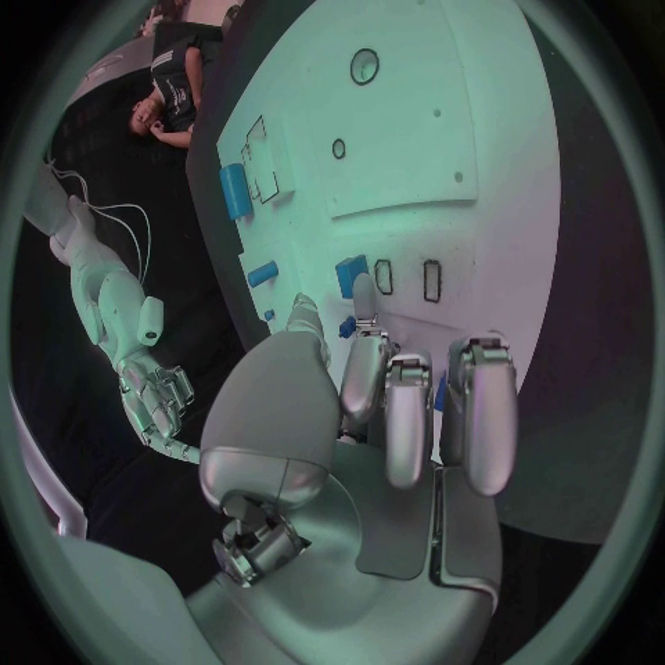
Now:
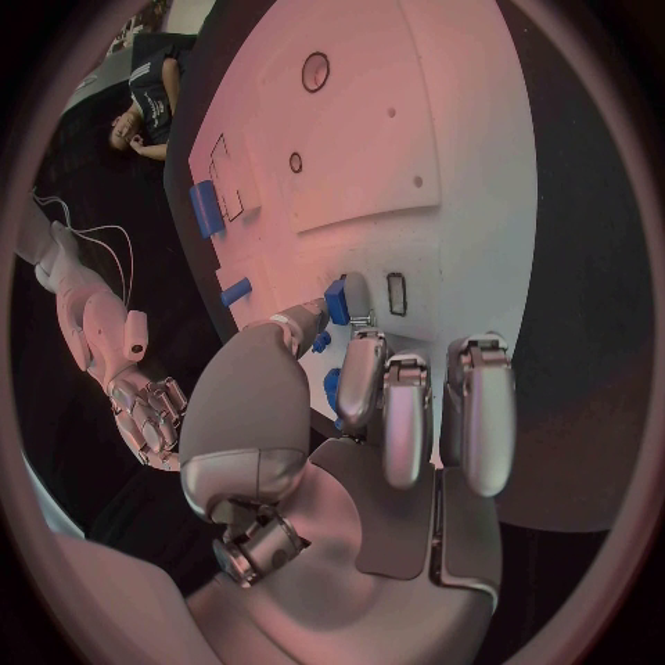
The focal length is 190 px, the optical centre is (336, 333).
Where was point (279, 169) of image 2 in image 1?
[320, 154]
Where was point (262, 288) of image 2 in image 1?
[289, 272]
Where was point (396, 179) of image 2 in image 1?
[438, 173]
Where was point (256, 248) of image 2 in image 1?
[287, 232]
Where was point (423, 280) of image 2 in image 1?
[457, 269]
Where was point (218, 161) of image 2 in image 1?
[253, 143]
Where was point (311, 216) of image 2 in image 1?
[350, 201]
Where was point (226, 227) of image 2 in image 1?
[254, 211]
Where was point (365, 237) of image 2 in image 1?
[404, 225]
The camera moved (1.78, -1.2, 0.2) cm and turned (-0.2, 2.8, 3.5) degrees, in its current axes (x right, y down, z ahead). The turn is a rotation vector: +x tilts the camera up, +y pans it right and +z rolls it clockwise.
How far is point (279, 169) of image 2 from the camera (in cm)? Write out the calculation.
Match in image 1: (320, 154)
Lens distortion: too large to triangulate
Estimated depth ≈ 12.4 cm
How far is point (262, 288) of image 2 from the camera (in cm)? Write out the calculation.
Match in image 1: (289, 272)
Lens distortion: too large to triangulate
Estimated depth ≈ 21.3 cm
